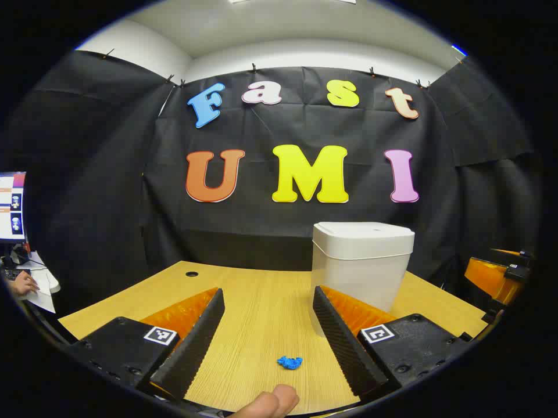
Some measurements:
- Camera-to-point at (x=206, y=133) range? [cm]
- 81.3cm.
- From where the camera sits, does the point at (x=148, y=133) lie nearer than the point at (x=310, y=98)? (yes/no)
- Yes.
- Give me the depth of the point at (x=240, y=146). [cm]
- 81.6cm.
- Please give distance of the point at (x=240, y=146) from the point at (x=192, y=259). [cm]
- 64.3cm.
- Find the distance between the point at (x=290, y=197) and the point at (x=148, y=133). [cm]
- 84.0cm.
